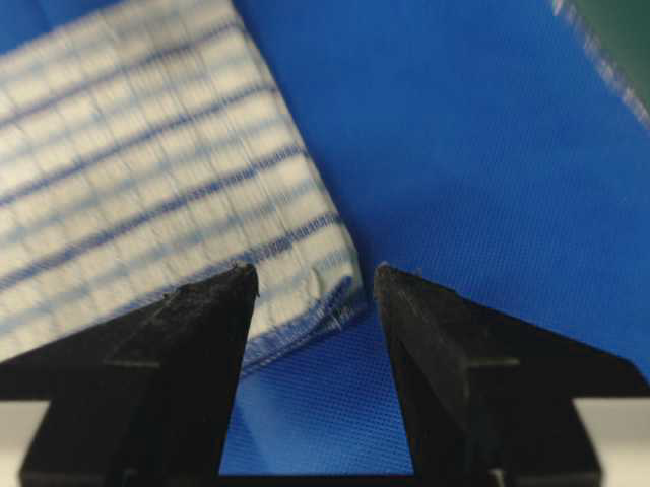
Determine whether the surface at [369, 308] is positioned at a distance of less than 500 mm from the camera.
yes
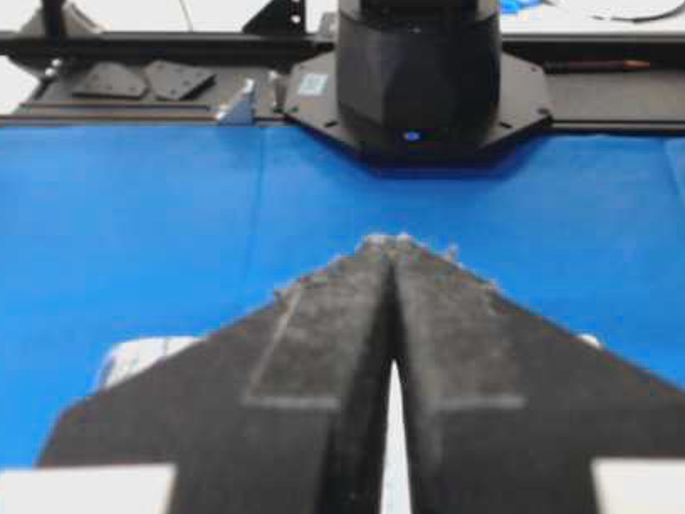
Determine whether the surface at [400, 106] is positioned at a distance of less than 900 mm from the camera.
yes
